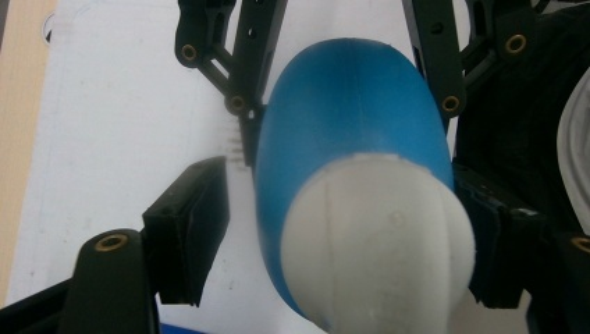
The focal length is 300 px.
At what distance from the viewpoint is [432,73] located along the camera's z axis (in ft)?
0.255

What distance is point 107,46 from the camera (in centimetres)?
37.3

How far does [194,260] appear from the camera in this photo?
9.4cm

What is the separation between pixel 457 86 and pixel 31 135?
19.35 inches

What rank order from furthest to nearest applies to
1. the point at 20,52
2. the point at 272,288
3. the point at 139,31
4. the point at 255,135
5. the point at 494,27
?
the point at 20,52, the point at 139,31, the point at 272,288, the point at 255,135, the point at 494,27

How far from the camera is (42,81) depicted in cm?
38.8

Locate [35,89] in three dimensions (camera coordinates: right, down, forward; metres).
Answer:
(-0.338, -0.101, 0.390)

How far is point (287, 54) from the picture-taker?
1.150 ft

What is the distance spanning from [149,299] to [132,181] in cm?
33.9

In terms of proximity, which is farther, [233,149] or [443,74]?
[233,149]

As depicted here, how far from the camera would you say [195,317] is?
34.8 centimetres

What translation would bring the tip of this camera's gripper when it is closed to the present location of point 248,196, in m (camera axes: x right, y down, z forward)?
(-0.064, 0.027, 0.234)

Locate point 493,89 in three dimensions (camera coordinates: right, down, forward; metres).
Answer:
(0.280, -0.110, 0.425)

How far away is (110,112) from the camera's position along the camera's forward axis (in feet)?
1.211

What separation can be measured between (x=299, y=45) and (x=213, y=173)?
278mm

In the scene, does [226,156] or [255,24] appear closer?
[255,24]

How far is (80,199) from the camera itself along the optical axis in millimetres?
368

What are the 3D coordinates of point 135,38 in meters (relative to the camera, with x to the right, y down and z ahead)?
(-0.197, -0.159, 0.369)

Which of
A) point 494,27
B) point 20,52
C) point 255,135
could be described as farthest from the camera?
point 20,52

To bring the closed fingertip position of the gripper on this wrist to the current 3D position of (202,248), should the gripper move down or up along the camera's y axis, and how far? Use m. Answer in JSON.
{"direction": "down", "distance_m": 0.020}

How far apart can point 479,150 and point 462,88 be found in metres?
0.417

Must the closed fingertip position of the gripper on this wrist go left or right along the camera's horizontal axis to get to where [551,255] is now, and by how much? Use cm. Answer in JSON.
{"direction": "right", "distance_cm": 5.4}

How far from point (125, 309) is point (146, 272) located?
0.013m

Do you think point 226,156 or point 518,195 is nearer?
point 226,156

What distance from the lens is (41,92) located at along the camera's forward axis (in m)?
0.388

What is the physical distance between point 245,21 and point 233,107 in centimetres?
2.4

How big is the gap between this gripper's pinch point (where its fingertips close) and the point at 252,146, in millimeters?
31
